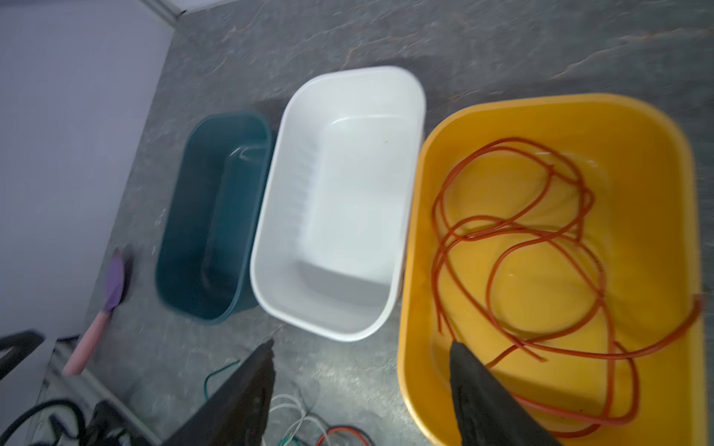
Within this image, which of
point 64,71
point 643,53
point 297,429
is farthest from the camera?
point 64,71

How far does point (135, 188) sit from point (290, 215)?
0.440 m

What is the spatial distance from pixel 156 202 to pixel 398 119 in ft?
1.580

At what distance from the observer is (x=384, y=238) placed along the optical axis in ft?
0.921

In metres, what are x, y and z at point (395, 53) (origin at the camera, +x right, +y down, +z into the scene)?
(0.045, -0.194, 0.323)

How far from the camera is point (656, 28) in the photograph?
22.0 cm

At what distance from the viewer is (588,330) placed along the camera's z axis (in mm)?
199

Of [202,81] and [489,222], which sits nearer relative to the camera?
[489,222]

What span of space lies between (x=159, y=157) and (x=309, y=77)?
14.28 inches

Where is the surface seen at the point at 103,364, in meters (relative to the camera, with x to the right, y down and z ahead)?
(-0.467, 0.255, 0.454)

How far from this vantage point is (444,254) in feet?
0.814

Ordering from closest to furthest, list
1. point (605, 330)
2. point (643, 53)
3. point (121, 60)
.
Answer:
point (605, 330) < point (643, 53) < point (121, 60)

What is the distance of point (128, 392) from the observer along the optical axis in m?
0.414

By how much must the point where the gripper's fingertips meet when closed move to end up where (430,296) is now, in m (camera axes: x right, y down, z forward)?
(0.069, 0.026, 0.152)

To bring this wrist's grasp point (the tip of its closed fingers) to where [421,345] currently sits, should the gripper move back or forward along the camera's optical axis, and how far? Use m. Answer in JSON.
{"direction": "forward", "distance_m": 0.128}

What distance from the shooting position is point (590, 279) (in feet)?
0.666

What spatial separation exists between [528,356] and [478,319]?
1.75 inches

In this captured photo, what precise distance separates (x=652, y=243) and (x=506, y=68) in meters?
0.194

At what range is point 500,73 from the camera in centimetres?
26.6

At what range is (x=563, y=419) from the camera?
0.638 ft

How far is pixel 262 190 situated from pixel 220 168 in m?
0.168

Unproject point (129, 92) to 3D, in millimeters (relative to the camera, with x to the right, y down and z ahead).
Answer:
(-532, -262, 574)

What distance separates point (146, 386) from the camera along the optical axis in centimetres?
39.9

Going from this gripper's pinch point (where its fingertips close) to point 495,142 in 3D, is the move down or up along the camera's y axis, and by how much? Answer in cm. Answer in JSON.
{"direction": "up", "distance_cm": 11.2}

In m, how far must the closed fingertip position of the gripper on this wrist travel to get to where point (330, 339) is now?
0.215

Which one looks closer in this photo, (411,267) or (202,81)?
(411,267)

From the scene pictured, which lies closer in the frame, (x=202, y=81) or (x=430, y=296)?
(x=430, y=296)
